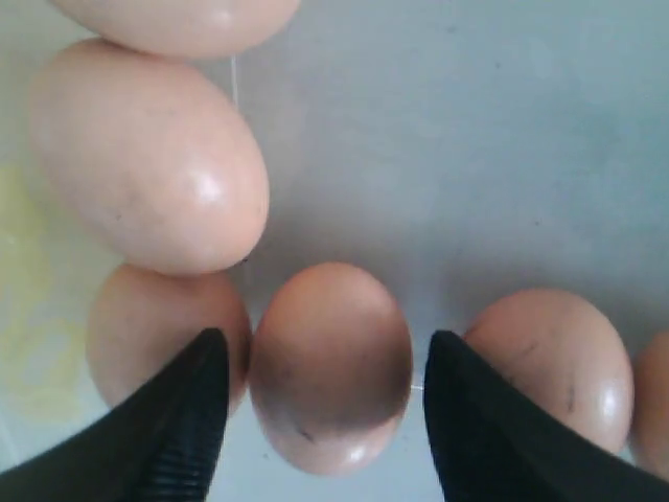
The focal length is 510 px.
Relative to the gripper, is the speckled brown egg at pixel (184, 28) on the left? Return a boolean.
True
